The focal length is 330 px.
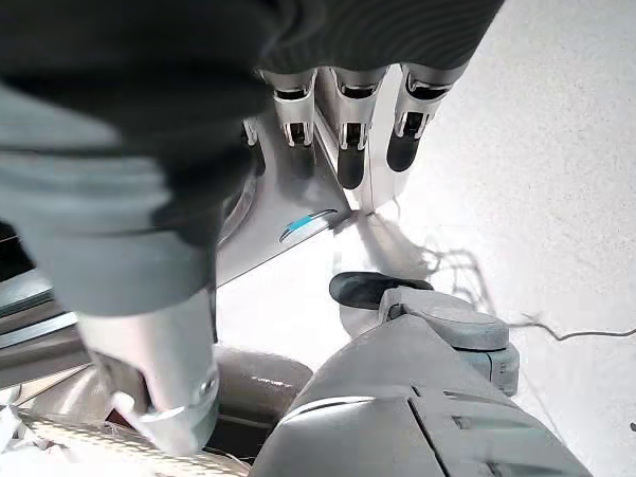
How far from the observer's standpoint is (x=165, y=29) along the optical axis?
44mm

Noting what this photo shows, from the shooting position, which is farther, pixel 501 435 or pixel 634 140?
pixel 634 140

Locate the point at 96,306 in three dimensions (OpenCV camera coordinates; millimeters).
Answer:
(-44, 14, 65)

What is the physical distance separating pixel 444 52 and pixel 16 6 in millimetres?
75

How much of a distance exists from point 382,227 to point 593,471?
53.6 cm

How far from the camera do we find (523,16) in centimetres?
69.3

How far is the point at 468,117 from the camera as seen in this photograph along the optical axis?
0.671 meters

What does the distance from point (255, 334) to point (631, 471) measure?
0.678m

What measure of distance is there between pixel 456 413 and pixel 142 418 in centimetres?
9.1

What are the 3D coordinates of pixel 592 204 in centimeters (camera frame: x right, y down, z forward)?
(48.2, -5.8, 60.7)

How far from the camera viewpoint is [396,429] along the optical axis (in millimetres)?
89

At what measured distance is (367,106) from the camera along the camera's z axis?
158mm

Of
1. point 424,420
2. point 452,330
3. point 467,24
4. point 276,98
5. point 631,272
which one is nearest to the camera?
point 467,24

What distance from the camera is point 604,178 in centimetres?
61.2

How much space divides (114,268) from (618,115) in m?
0.840

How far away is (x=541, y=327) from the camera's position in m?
0.587

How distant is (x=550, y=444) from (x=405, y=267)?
1.853 ft

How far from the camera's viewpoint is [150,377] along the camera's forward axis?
0.080m

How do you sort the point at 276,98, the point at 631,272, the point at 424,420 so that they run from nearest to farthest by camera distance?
the point at 424,420 → the point at 276,98 → the point at 631,272

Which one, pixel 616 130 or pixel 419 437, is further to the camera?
pixel 616 130

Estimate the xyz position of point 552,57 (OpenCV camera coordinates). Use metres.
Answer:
(0.444, -0.342, 0.667)

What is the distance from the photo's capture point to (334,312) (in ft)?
2.106
